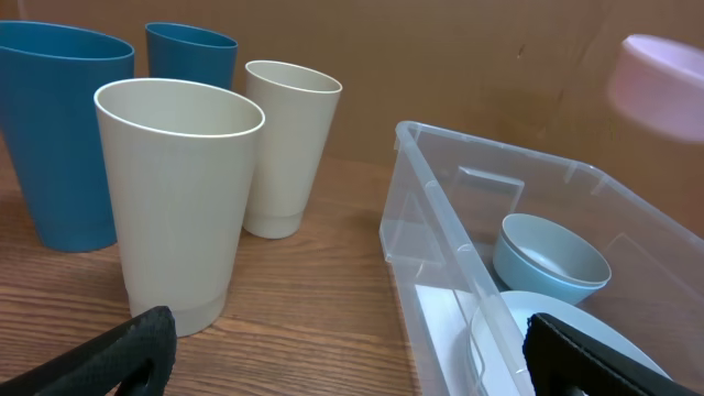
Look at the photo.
Operator: Looking at the gripper, is the container at pixel (470,179) off to its left or its right?
Robot: right
Operator: Move the jaws to point at the blue cup at pixel (62,61): how far each way? [cm]
Robot: left by 18.2; up by 5.3
Operator: how much left or right till im lined up with the white plate at pixel (526,303)
[cm]
Robot: right by 16.3
Operator: With 10 cm more along my pointing direction, would I still be short of the blue cup at pixel (62,61)?
Robot: Yep.
Operator: How far to go forward till I'm level with the white plate at pixel (526,303)? [cm]
Robot: 18.7
